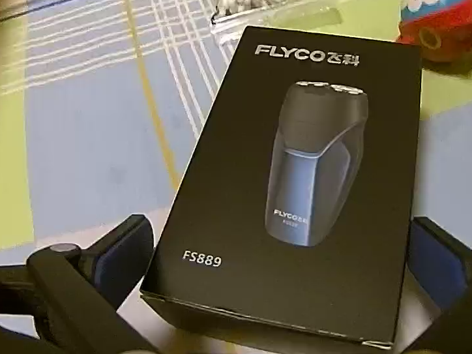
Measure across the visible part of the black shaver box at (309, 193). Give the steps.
Physical size ~ 7.5 cm
Edge pixels: (183, 177), (411, 206)
Size in the image = sqrt((411 - 183)**2 + (206 - 177)**2) = 230 px
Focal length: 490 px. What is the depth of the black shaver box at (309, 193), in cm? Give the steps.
Depth = focal length * physical size / size in the image = 490 * 7.5 / 230 = 16.0 cm
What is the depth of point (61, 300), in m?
0.074
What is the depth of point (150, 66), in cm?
25.9
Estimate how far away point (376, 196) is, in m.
0.151
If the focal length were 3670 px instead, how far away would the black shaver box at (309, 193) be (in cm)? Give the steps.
Depth = focal length * physical size / size in the image = 3670 * 7.5 / 230 = 119.7 cm
